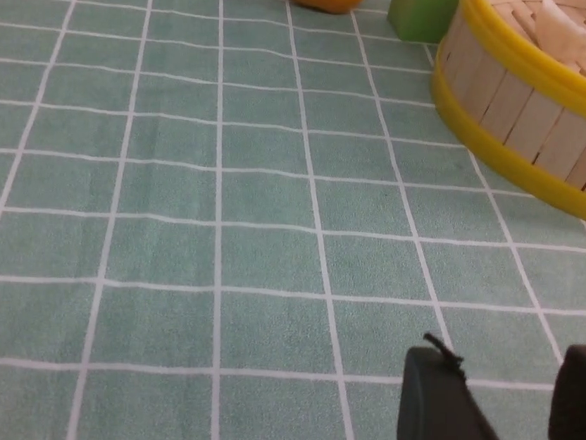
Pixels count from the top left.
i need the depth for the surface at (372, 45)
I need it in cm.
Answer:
44.2 cm
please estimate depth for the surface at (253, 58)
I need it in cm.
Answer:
40.1 cm
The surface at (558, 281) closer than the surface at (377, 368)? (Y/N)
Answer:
N
